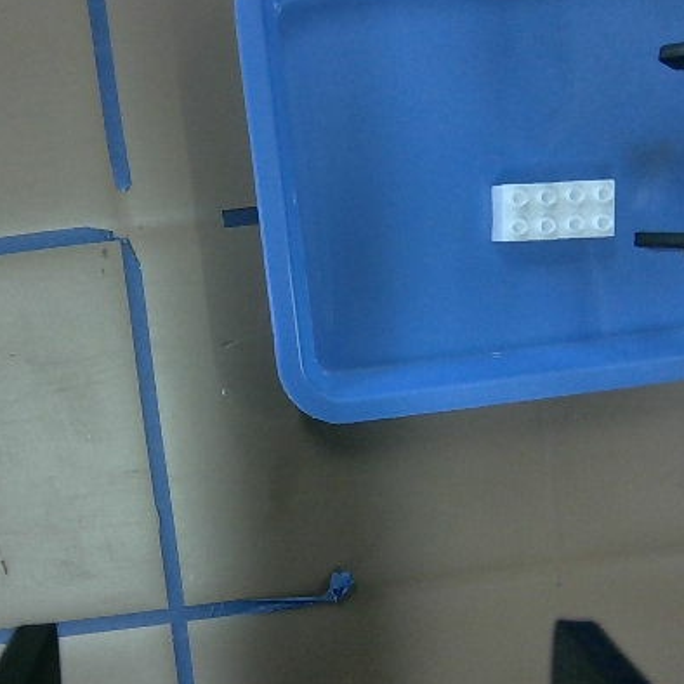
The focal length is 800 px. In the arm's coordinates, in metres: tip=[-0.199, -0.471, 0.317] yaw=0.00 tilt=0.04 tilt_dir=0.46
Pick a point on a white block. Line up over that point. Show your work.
White block: at (539, 209)
Spot straight below the gripper: (253, 385)
Offset right in the image ≈ 0.163 m
Offset up in the image ≈ 0.101 m
Image right, in the arm's axes = (cos(yaw), sin(yaw)) = (cos(0.00), sin(0.00)) = (1.000, 0.000)
Image up, in the arm's axes = (-sin(yaw), cos(yaw)) = (0.000, 1.000)
Move = offset right × image right + offset up × image up = 0.163 × (1.000, 0.000) + 0.101 × (0.000, 1.000) = (0.163, 0.101) m
Goal = tip + move = (-0.199, -0.471) + (0.163, 0.101) = (-0.036, -0.370) m
Length of the move = √(0.163² + 0.101²) = 0.192 m
Already lined up (within 0.02 m)? 0.192 ≥ 0.02, so no
